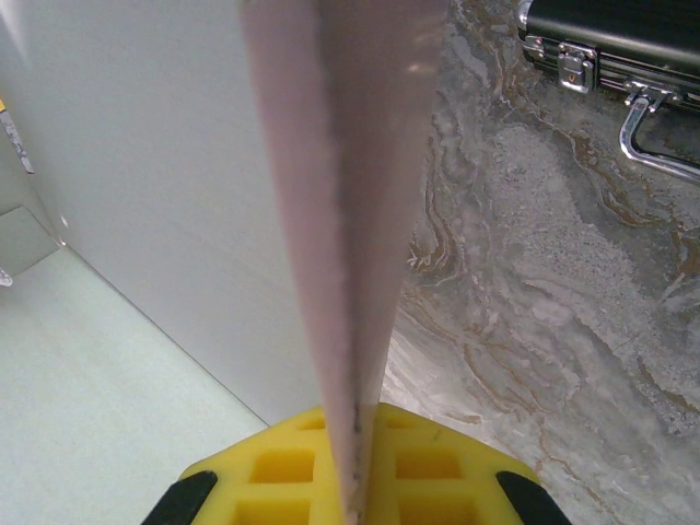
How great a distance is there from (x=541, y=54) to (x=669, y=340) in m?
0.210

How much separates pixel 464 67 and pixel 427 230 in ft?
0.501

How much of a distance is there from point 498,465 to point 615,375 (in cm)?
23.8

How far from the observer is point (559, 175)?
0.306 m

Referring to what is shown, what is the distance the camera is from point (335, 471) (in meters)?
0.063

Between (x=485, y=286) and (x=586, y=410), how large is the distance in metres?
0.101

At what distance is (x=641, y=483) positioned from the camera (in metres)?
0.236

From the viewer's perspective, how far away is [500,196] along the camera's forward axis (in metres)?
0.324

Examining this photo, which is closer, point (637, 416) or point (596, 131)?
point (637, 416)

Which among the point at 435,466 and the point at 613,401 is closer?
the point at 435,466

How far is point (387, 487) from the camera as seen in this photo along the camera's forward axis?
2.38 inches

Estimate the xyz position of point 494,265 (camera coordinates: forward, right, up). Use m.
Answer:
(0.311, 0.104, -0.002)

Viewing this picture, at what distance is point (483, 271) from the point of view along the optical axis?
313 mm

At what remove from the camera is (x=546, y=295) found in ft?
0.944

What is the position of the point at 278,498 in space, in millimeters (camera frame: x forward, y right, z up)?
(59, -10, -33)

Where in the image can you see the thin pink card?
[350, 219]

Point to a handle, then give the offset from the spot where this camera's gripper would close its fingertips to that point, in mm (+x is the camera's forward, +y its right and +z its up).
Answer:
(656, 142), offset (187, 202, 115)

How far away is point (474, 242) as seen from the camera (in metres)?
0.323

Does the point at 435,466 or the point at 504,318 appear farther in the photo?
the point at 504,318
